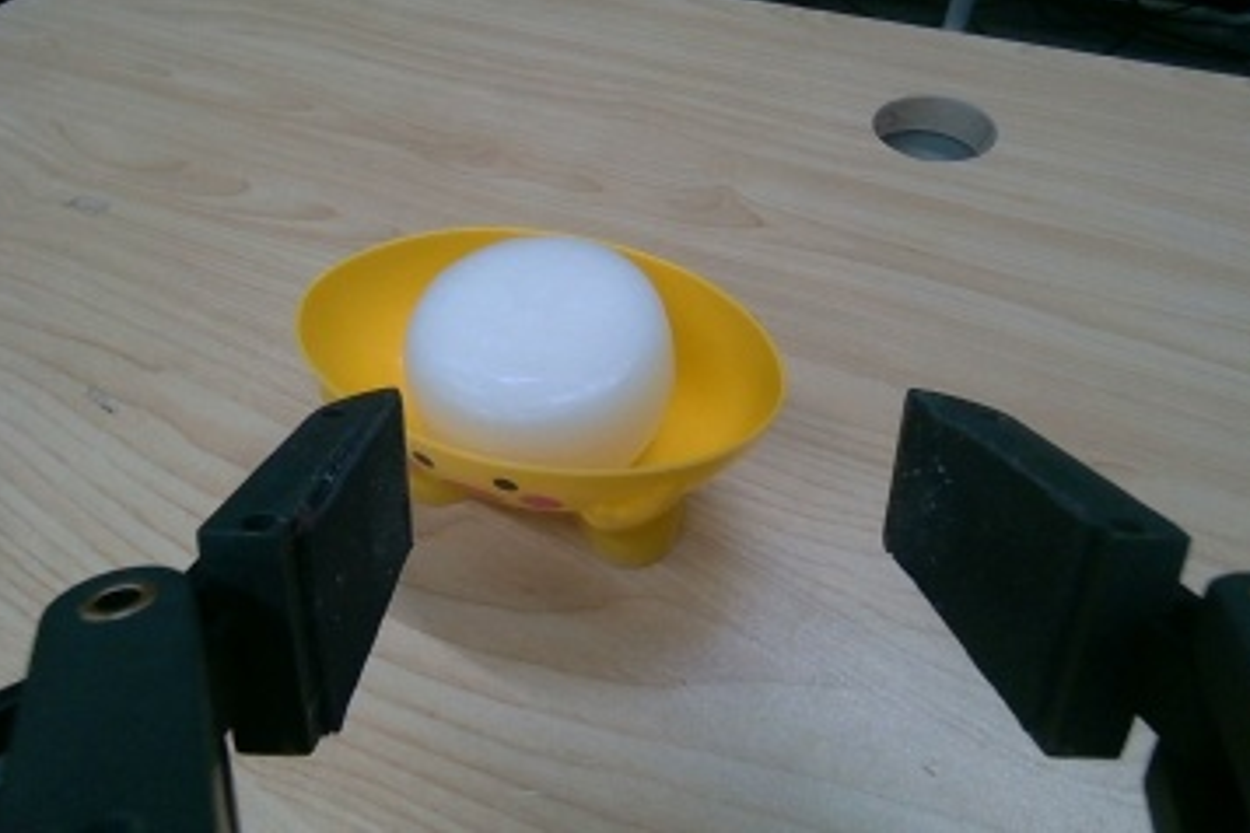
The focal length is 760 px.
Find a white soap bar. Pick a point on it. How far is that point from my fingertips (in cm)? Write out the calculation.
Where the fingertips would meet: at (647, 457), depth ≈ 11.2 cm
White soap bar: at (540, 358), depth ≈ 17.2 cm
Ahead = object depth - fingertip depth = 17.2 - 11.2 = 6.0 cm
Right of the fingertips ≈ -1.9 cm
Down from the fingertips ≈ -1.9 cm
Straight-line distance = √(ahead² + right² + down²) = √(6.0² + (-1.9)² + (-1.9)²) = 6.6 cm
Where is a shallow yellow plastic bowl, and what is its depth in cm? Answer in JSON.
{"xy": [362, 295], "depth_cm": 21.3}
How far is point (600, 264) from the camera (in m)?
0.19
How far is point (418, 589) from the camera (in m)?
0.21
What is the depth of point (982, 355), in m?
0.25
